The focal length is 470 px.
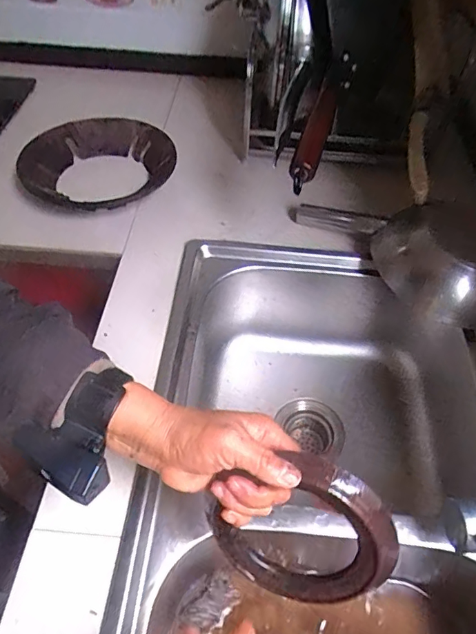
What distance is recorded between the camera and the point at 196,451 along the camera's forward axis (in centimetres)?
33.0

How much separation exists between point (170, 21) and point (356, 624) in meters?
1.100

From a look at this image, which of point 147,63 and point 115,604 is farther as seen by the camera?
point 147,63

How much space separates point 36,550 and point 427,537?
1.249 feet

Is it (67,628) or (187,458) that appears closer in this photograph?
(187,458)

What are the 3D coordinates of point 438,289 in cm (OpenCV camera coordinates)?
(26.2, -3.6, 61.1)

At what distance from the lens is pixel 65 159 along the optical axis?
83.5 cm

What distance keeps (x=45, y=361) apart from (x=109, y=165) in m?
0.584

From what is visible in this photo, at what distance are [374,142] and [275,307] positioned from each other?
1.057ft

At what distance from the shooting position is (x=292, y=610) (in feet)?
1.842

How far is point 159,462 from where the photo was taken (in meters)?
0.354

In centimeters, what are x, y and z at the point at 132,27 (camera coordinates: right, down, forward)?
(-22.7, -62.1, 100.4)

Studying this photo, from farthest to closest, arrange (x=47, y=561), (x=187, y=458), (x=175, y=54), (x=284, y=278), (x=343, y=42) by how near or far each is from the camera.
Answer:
(x=175, y=54) > (x=284, y=278) > (x=343, y=42) > (x=47, y=561) > (x=187, y=458)

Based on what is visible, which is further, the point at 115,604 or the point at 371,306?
the point at 371,306

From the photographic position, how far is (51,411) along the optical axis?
1.157 feet

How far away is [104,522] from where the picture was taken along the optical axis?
0.461 meters

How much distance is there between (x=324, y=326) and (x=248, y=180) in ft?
1.003

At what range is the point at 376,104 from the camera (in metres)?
0.687

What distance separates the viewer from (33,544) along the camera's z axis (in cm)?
44.5

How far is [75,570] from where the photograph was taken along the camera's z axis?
1.435 feet

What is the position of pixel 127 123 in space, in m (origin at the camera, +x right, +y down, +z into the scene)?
(-0.196, -0.344, 0.832)

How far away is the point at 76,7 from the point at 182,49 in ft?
0.794

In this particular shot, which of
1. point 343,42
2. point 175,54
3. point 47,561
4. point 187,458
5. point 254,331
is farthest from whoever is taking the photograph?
point 175,54
